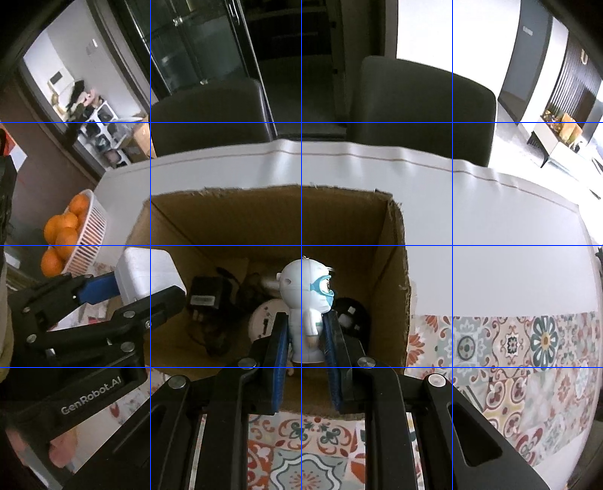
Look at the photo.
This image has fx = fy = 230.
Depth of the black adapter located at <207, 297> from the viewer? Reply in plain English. The estimated depth of the black adapter located at <207, 297> from the camera is 26.1 cm.
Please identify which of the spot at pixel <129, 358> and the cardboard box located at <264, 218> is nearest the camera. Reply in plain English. In this photo, of the spot at pixel <129, 358> and the cardboard box located at <264, 218>, the one closer to the camera is the spot at pixel <129, 358>.
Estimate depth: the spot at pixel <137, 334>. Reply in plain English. The depth of the spot at pixel <137, 334> is 9.0 cm.
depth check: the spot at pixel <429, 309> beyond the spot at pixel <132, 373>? Yes.
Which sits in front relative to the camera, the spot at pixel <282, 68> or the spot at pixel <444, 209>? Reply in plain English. Weighing the spot at pixel <282, 68> against the spot at pixel <444, 209> for camera distance, the nearer is the spot at pixel <444, 209>.
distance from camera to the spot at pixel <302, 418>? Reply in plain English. The depth of the spot at pixel <302, 418> is 23.3 cm.
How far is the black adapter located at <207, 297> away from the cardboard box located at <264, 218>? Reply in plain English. A string stretched from the black adapter located at <207, 297> to the cardboard box located at <264, 218> would measure 12.9 cm.
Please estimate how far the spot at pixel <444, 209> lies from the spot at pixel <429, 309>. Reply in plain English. Straight-line distance, the spot at pixel <444, 209> to the spot at pixel <429, 309>: 16.4 cm.
